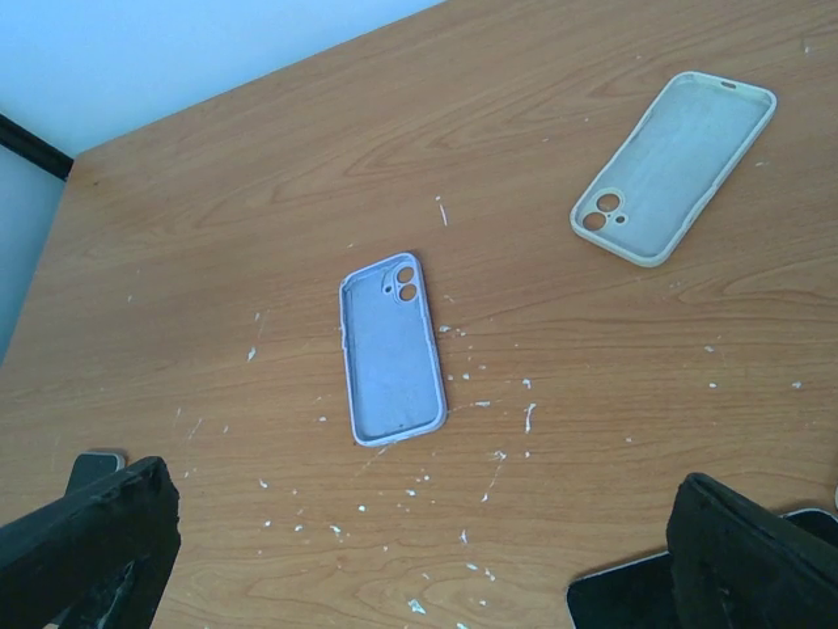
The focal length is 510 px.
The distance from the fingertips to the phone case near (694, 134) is 37.4 cm.
